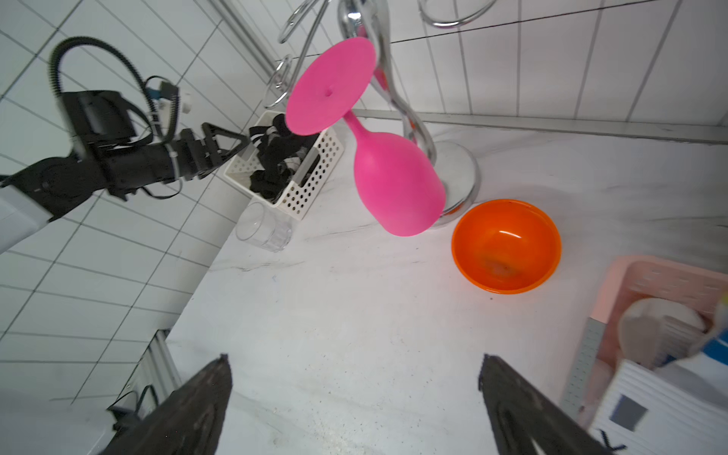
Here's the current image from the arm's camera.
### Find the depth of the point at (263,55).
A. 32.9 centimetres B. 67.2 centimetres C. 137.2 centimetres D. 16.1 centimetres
B. 67.2 centimetres

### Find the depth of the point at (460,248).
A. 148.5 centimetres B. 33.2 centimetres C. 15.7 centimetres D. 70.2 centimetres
B. 33.2 centimetres

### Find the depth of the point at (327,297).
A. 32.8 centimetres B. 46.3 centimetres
B. 46.3 centimetres

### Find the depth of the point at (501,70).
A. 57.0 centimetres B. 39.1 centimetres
B. 39.1 centimetres

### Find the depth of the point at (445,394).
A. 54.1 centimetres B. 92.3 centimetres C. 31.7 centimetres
C. 31.7 centimetres

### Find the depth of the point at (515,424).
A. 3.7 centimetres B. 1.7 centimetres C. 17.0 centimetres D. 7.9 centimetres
D. 7.9 centimetres

